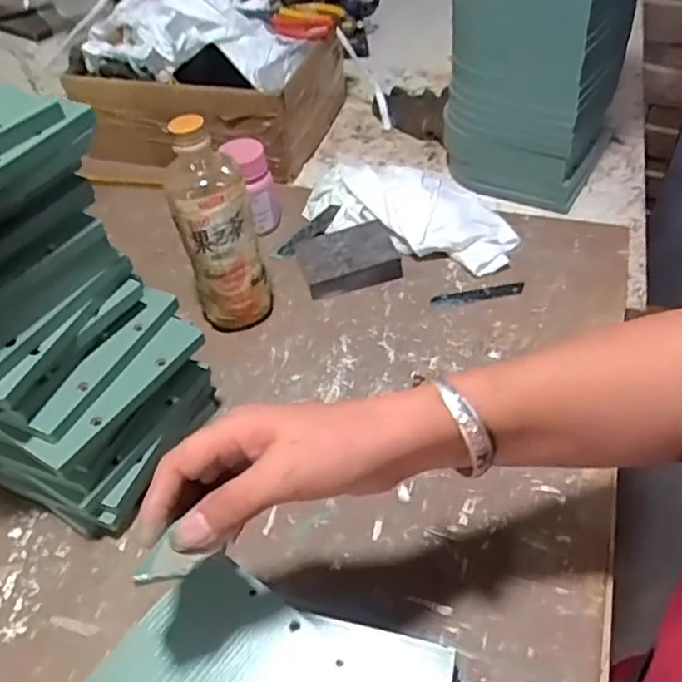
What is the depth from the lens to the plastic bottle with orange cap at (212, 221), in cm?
58.2
